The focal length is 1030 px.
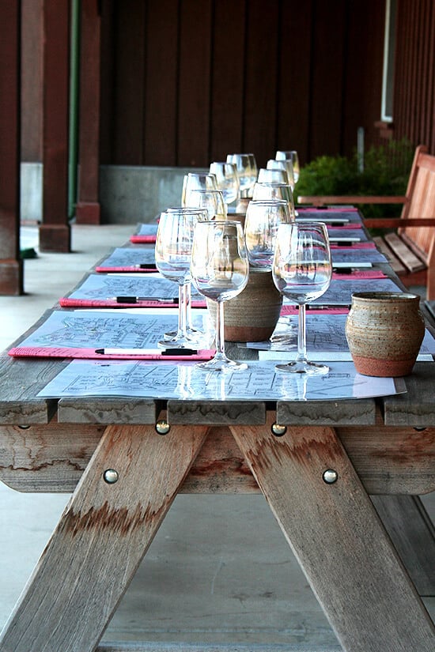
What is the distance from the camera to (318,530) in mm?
1756

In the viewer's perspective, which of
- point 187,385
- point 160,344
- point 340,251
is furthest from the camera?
point 340,251

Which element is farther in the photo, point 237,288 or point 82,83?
point 82,83

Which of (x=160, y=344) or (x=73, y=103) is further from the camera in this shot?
(x=73, y=103)

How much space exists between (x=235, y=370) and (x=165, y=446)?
19 centimetres

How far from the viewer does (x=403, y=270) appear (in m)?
4.84

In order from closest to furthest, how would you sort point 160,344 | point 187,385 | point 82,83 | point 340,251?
point 187,385 → point 160,344 → point 340,251 → point 82,83

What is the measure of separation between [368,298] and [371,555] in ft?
1.44

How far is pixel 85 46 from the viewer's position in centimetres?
1069

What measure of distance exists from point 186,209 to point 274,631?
0.94 meters

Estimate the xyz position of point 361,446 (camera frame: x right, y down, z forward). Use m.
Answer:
(0.25, 0.21, 1.78)

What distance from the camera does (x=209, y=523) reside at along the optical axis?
2.89 meters

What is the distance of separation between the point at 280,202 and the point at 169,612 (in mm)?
960

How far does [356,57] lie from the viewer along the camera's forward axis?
11.3 m

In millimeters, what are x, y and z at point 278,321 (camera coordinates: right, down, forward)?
(139, -11, 2332)

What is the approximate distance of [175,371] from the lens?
5.99 feet

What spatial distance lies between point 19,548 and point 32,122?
31.2 ft

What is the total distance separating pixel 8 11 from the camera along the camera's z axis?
639cm

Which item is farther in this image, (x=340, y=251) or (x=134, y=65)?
(x=134, y=65)

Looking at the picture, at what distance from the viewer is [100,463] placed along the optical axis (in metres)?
1.76

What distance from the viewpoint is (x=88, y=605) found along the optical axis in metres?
1.77

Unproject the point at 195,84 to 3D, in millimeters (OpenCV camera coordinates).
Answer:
(-242, -2698, 11500)

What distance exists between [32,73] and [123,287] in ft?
31.0
